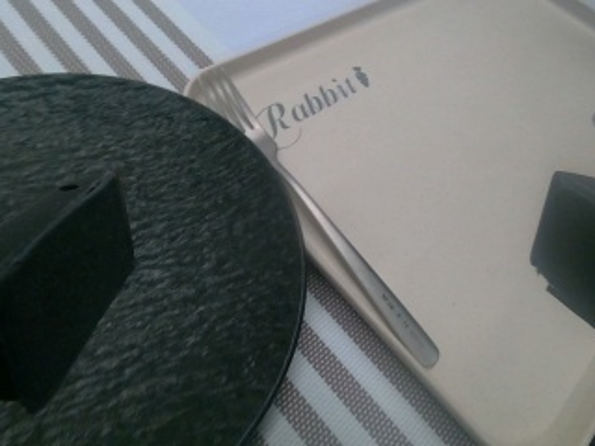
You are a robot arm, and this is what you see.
### Which is more close to camera, the spot at pixel column 251, row 398 or the spot at pixel column 577, row 235?
the spot at pixel column 577, row 235

### Work out which of the plate seen at column 144, row 279 and the spot at pixel column 385, row 88 is closer to the camera.
the plate seen at column 144, row 279

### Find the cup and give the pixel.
I can't find the cup in this picture.

### Quick check: how far is the tray seen at column 473, row 186 from the spot at pixel column 363, row 218? Report lengths in cm. Round it.
8 cm

